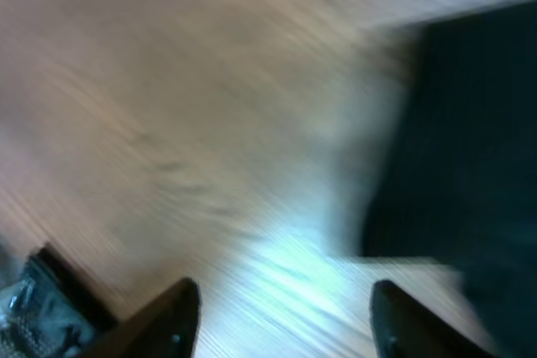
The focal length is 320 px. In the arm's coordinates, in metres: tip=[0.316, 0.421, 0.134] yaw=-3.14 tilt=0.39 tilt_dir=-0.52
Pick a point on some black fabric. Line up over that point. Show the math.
Black fabric: at (489, 200)
Spot straight below the gripper: (353, 184)
Gap right in the picture ≈ 0.082 m
Gap up in the picture ≈ -0.001 m
Picture right, in the arm's axes = (cos(yaw), sin(yaw)) = (cos(-3.14), sin(-3.14)) = (-1.000, -0.002)
Picture up, in the arm's axes = (-sin(yaw), cos(yaw)) = (0.002, -1.000)
Move = gap right * picture right + gap up * picture up = 0.082 * (-1.000, -0.002) + (-0.001) * (0.002, -1.000) = (-0.082, 0.001) m
Goal = tip + move = (0.316, 0.421) + (-0.082, 0.001) = (0.234, 0.422) m
Distance to move = sqrt((-0.082)^2 + 0.001^2) = 0.082 m
Already lined up (within 0.02 m)? 0.082 >= 0.02, so no
